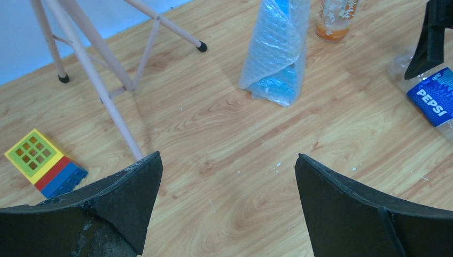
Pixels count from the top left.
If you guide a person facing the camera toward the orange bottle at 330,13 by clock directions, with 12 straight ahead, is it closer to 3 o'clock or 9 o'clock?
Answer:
9 o'clock
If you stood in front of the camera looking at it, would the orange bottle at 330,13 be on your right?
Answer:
no
